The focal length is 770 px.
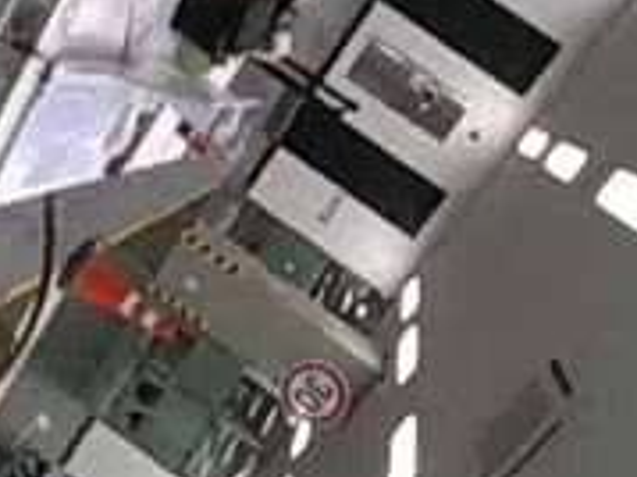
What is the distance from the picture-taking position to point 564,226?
5979mm

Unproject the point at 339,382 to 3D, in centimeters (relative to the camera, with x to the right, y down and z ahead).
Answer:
(12.9, 99.2, 530.4)

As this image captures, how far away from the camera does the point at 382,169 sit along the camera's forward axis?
916.0 cm

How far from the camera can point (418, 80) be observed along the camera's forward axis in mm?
8986

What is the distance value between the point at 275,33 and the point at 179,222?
6.187 m

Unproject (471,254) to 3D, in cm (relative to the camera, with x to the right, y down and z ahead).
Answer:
(148.2, 16.8, 788.2)

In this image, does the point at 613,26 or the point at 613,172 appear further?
the point at 613,26

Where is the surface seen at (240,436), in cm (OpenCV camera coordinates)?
(-103.1, 255.8, 981.8)

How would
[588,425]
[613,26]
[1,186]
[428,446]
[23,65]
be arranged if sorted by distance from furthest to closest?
1. [613,26]
2. [428,446]
3. [588,425]
4. [1,186]
5. [23,65]

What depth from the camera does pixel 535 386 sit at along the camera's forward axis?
14.439 feet

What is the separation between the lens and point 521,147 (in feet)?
29.560

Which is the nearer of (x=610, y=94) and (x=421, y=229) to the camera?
(x=610, y=94)

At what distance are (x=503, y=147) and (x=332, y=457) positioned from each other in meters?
4.076

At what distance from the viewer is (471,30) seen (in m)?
8.919

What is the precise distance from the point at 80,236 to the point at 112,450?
217.46 inches

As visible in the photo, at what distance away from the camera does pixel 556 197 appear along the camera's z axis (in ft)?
21.508

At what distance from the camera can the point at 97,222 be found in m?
5.150

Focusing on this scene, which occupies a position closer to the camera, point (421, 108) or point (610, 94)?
point (610, 94)

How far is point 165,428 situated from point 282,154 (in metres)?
3.833

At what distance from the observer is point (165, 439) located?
31.957 feet

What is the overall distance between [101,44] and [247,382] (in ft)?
29.202

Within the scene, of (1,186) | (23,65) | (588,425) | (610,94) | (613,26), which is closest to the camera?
(23,65)

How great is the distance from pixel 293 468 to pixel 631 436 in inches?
237.70
